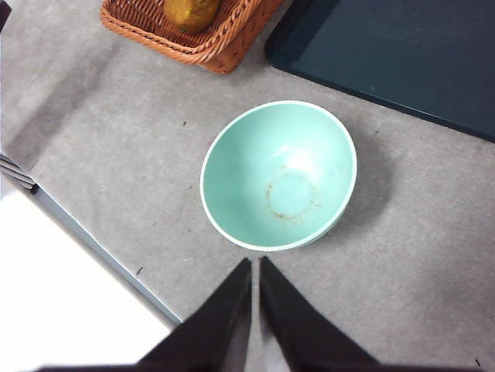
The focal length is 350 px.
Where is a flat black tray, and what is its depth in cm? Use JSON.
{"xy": [403, 54], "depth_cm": 31.4}
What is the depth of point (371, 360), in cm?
6.8
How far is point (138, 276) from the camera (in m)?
0.327
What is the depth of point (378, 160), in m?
0.290
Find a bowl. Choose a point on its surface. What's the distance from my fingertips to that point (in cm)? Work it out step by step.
Where the fingertips would meet: pixel (256, 268), depth ≈ 12.3 cm
Bowl: pixel (278, 174), depth ≈ 31.6 cm
Ahead = object depth - fingertip depth = 31.6 - 12.3 = 19.3 cm
Right of the fingertips ≈ 2.1 cm
Down from the fingertips ≈ -3.9 cm
Total distance = √(ahead² + right² + down²) = √(19.3² + 2.1² + (-3.9)²) = 19.8 cm
